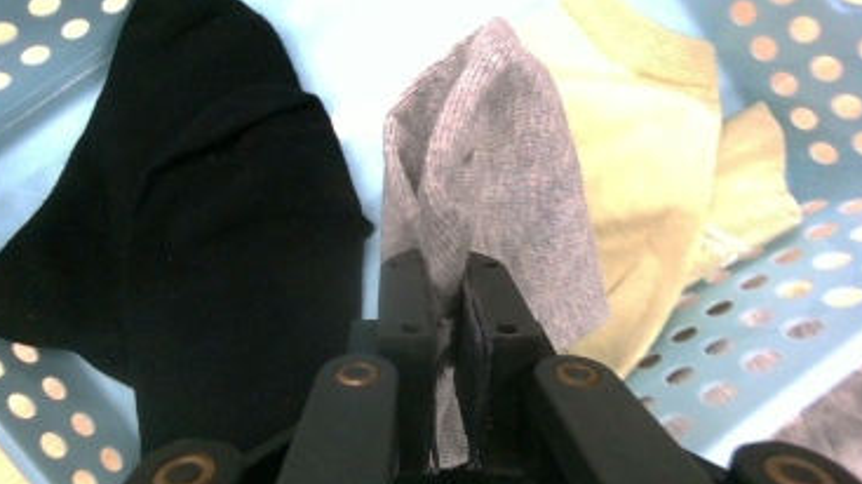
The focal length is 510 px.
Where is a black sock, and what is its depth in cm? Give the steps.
Position in the image: (196, 236)
Edges: (98, 367), (301, 90)
Apparent span = √((301 - 98)² + (367 - 90)²) = 343 px
Actual span ≈ 11.7 cm
Depth = focal length · actual span / apparent span = 510 · 11.7 / 343 = 17.4 cm
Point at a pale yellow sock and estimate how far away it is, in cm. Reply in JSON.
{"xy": [668, 156], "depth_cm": 18.2}
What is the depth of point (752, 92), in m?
0.20
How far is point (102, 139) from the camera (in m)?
0.17
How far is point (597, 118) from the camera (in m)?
0.18
